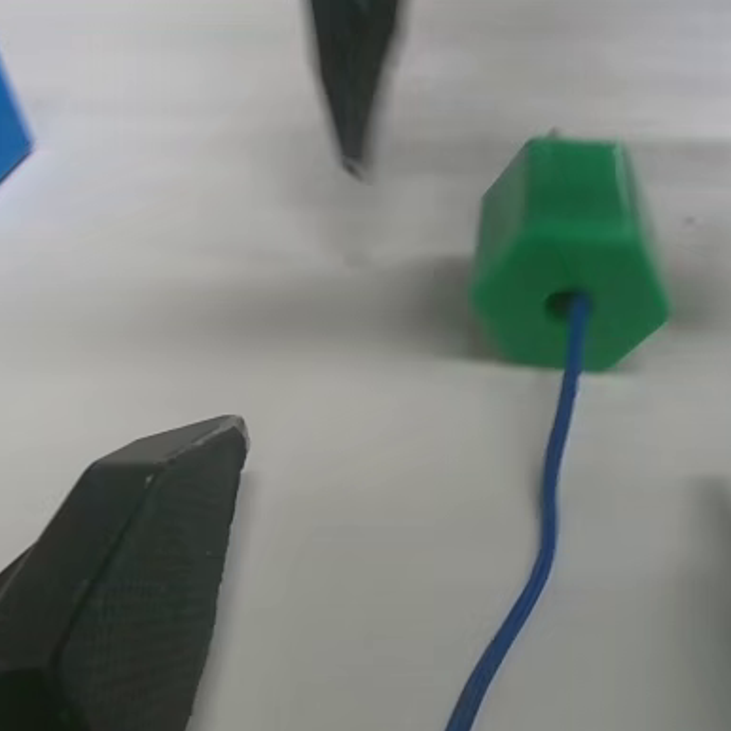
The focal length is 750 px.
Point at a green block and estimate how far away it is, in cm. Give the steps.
Location: (561, 220)
Edges: (475, 279), (649, 233)
Size in the image = √((649 − 475)² + (279 − 233)²) = 180 px
Real size ≈ 2.7 cm
Distance = focal length × real size ÷ size in the image = 750 × 2.7 ÷ 180 = 11.3 cm
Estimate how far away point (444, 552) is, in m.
0.104
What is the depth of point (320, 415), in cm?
12.0
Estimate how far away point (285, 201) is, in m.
0.161
